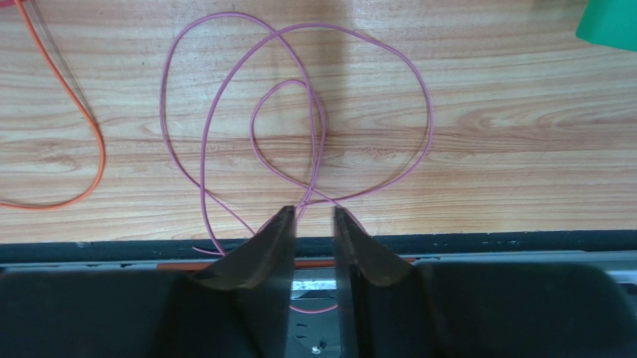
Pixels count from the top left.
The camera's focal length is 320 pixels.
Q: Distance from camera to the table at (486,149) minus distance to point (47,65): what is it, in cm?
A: 2.8
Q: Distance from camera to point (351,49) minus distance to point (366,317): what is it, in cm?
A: 7.2
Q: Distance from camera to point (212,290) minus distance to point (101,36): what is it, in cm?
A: -8.6
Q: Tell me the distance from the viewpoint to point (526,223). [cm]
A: 19.3
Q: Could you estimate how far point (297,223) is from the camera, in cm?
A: 18.8
